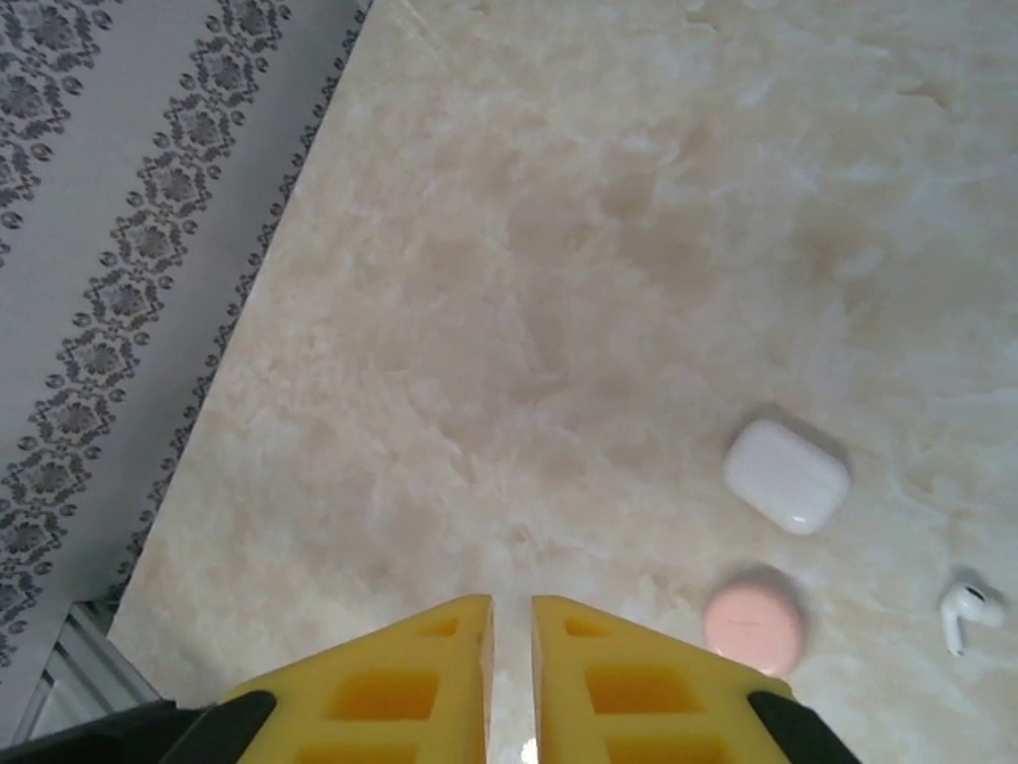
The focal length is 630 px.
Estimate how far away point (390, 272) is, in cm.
52.2
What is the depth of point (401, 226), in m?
0.529
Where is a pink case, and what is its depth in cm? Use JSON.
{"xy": [751, 623], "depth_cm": 31.3}
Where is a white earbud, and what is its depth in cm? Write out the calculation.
Position in the image: (966, 611)
Opposite edges: (943, 630), (988, 595)
Size in the image = √((988 − 943)² + (630 − 595)²) = 57 px
True size ≈ 2.5 cm
Depth = focal length × true size ÷ size in the image = 630 × 2.5 ÷ 57 = 27.6 cm
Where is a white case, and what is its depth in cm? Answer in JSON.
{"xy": [783, 471], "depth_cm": 32.3}
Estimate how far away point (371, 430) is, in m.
0.492
